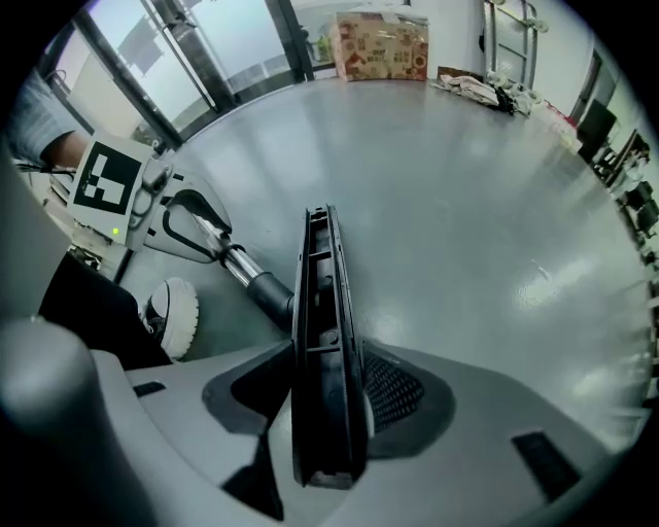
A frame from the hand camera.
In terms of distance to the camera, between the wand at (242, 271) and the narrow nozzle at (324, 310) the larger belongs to the wand.
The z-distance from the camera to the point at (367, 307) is 17 cm.
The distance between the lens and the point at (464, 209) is 19 cm.
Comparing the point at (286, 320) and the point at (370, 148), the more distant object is the point at (370, 148).
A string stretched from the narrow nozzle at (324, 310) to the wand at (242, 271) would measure 11 cm.
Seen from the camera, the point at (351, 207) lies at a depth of 23 cm.
